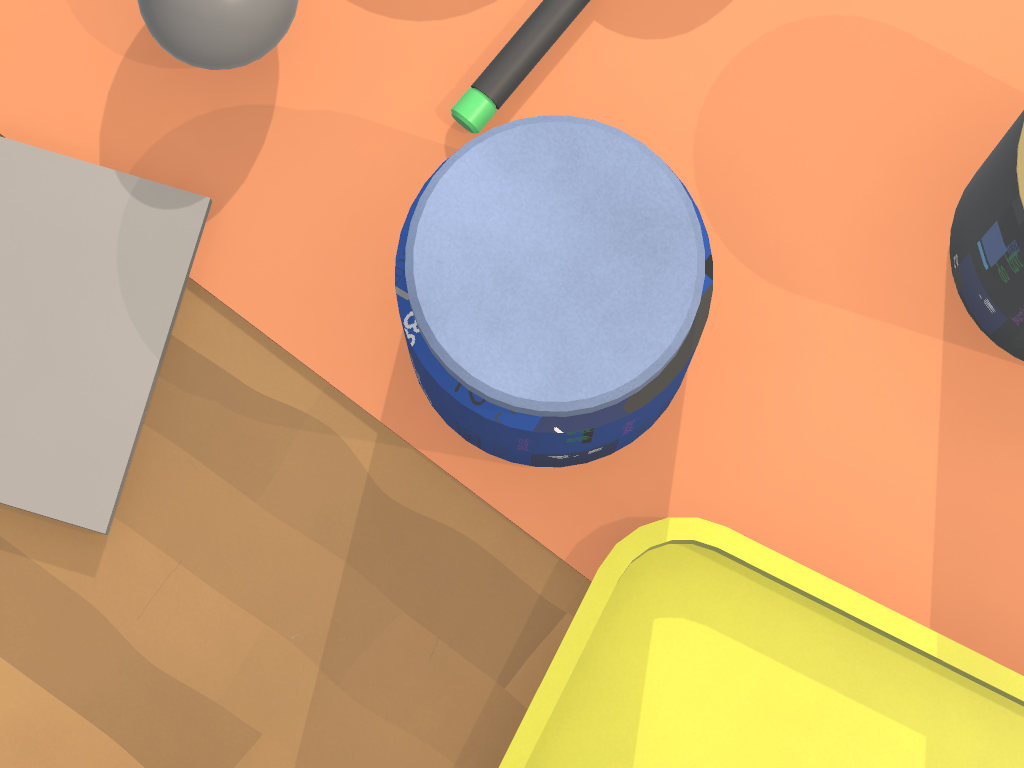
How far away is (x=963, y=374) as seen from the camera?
0.84m

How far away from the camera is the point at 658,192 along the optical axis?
0.73 metres

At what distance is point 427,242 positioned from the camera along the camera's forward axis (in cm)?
73.0

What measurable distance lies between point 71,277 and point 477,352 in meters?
0.15

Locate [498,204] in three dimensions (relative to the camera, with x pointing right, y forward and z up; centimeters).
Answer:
(-0.3, 73.1, 4.2)

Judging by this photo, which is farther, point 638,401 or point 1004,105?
point 1004,105

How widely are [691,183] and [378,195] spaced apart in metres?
0.08

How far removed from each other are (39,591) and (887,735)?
0.745 feet

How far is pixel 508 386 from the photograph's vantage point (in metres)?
0.73

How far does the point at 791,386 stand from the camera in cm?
83.6

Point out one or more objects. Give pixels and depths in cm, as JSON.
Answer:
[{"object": "jar", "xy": [552, 289], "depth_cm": 72.9}]

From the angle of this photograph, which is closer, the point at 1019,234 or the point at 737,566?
the point at 1019,234

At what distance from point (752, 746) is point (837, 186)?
0.498ft

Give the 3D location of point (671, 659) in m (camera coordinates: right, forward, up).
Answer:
(0.042, 0.824, -0.072)

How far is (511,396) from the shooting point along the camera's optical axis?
2.382 ft

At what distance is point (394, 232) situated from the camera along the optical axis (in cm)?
84.2

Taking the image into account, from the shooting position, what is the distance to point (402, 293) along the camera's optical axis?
0.75 m
